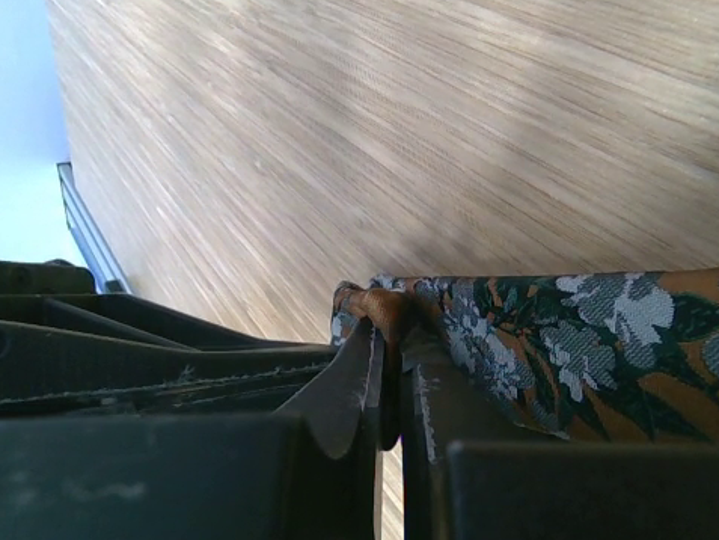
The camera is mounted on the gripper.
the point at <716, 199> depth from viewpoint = 84 millimeters
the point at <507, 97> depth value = 114 millimeters
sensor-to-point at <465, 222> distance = 133 millimeters
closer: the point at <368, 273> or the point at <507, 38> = the point at <507, 38>
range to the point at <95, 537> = 32 millimeters
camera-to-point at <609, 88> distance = 95 millimeters
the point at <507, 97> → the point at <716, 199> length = 45 millimeters
